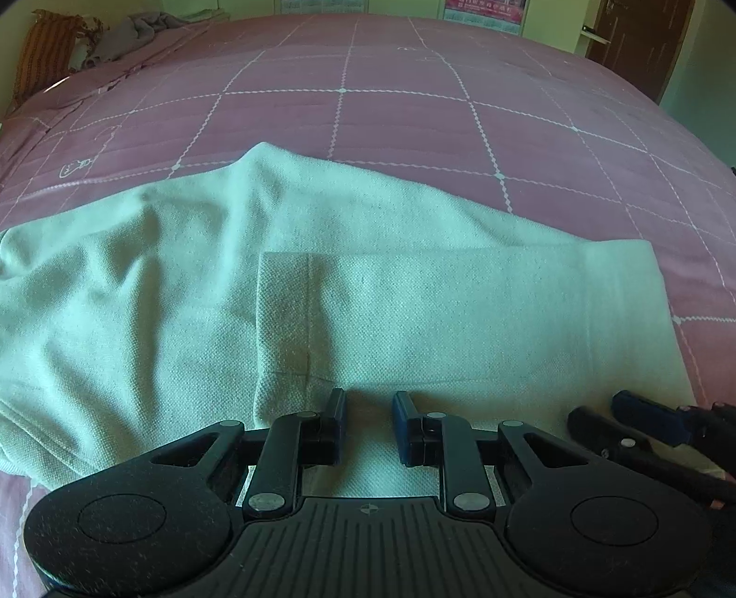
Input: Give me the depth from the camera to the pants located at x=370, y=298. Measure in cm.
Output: It's roughly 19cm from the lens.
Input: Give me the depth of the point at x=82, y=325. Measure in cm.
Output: It's roughly 17cm from the lens.
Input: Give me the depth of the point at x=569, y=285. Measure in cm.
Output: It's roughly 21cm from the lens.
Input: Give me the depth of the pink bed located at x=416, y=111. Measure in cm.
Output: It's roughly 35cm from the lens.
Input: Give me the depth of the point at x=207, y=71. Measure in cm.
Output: It's roughly 44cm from the lens.
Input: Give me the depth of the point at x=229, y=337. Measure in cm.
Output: It's roughly 18cm from the lens.
